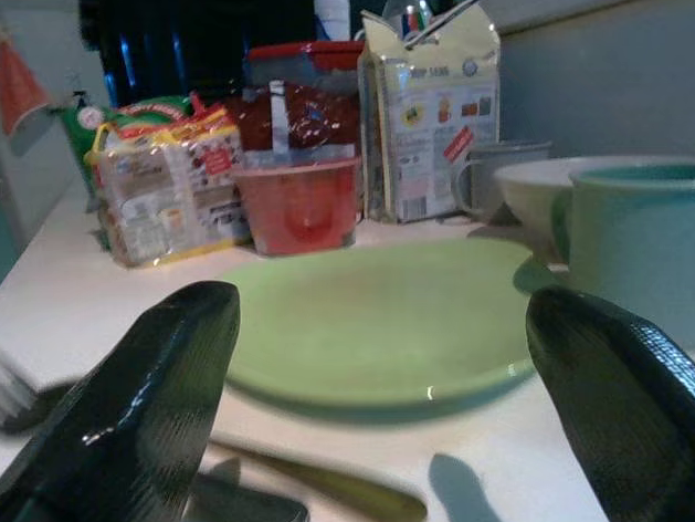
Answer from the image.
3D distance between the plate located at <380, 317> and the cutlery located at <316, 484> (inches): 5
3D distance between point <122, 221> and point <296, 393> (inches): 13
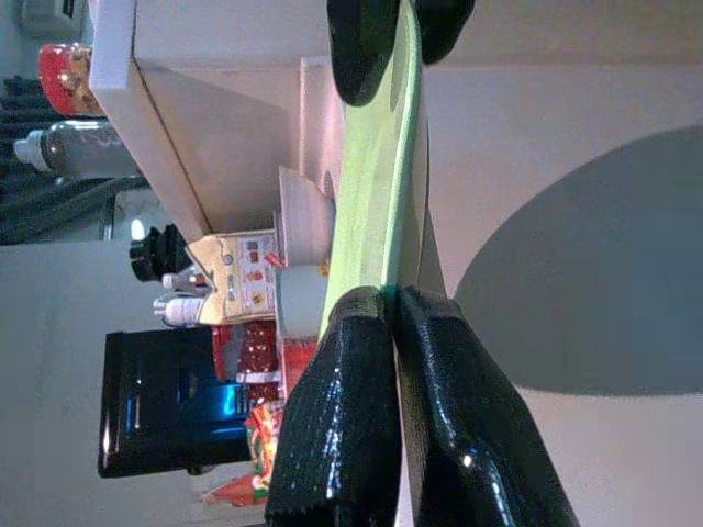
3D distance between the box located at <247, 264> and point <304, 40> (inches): 16
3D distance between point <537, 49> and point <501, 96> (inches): 3
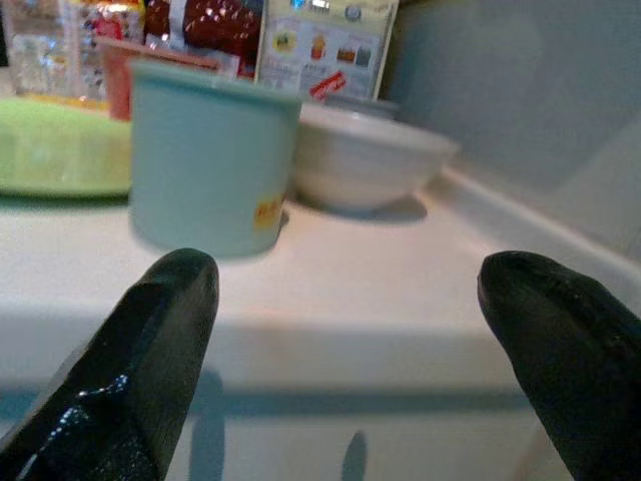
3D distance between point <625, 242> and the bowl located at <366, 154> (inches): 6
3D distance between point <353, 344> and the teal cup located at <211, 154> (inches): 4
